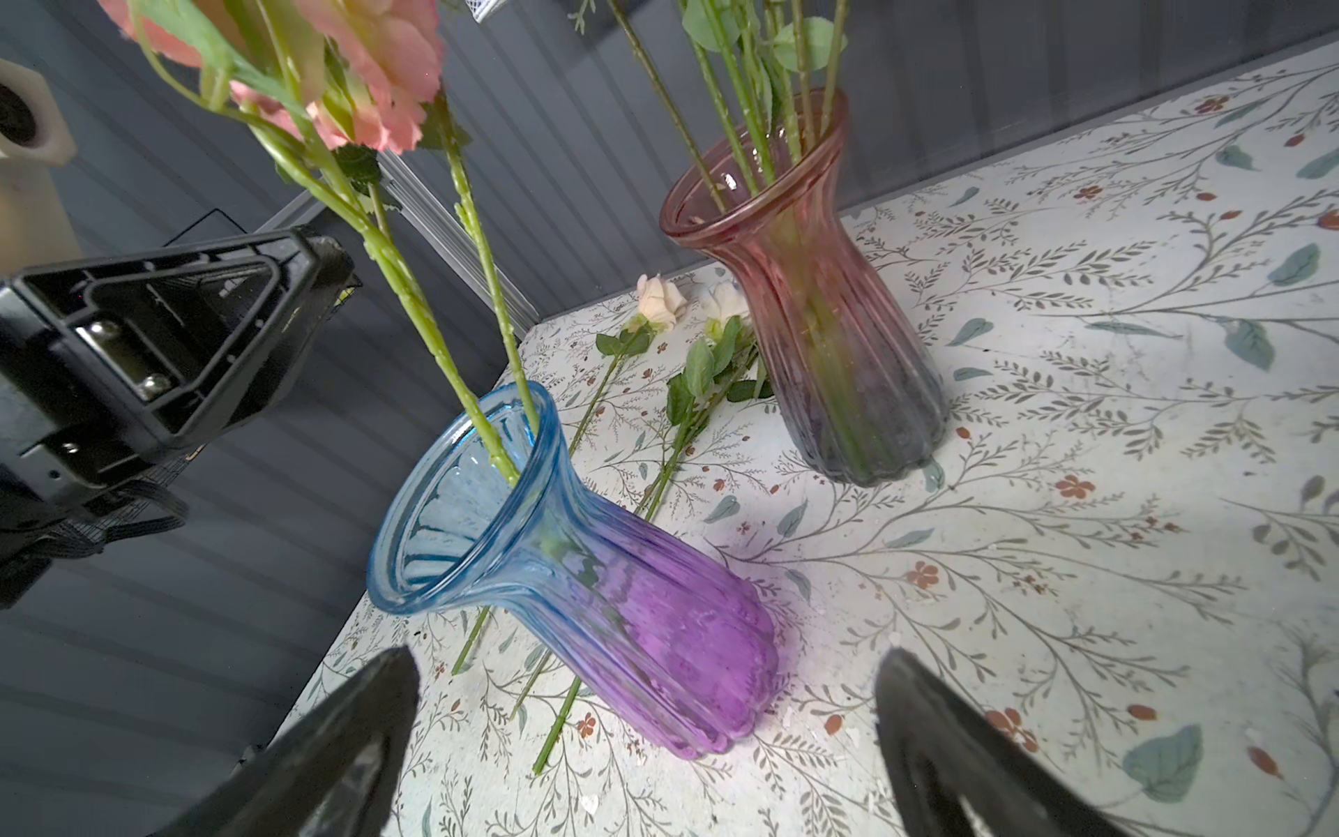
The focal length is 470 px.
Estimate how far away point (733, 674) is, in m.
0.249
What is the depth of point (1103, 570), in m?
0.230
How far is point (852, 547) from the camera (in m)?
0.309
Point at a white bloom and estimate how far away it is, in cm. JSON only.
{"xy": [662, 303], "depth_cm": 59.4}
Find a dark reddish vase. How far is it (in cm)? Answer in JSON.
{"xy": [858, 388], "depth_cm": 27.2}
